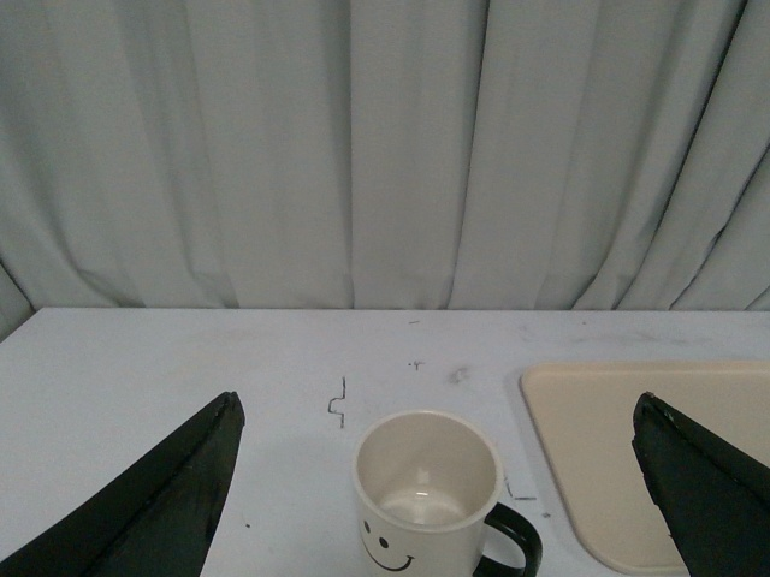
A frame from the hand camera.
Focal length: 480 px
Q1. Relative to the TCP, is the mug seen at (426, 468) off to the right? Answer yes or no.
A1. yes

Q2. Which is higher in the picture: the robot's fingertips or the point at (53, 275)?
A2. In the picture, the point at (53, 275) appears higher than the robot's fingertips.

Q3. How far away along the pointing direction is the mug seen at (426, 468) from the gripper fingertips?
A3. 174mm or so.

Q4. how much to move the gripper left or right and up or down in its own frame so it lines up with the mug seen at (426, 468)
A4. Move 24mm right and 228mm down.

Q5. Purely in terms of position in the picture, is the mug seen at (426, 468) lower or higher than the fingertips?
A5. In the picture, the mug seen at (426, 468) appears lower than the fingertips.

